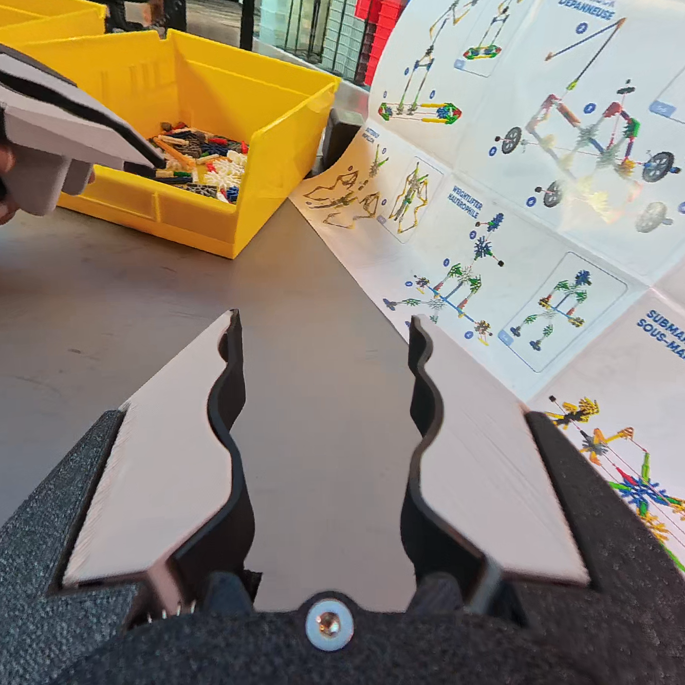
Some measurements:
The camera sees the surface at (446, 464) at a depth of 7.9 cm.
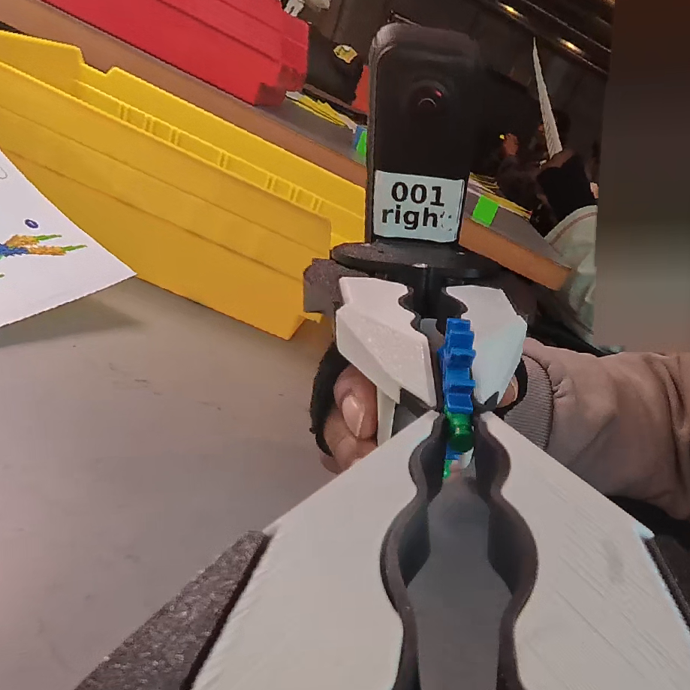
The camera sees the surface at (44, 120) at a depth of 48.0 cm.
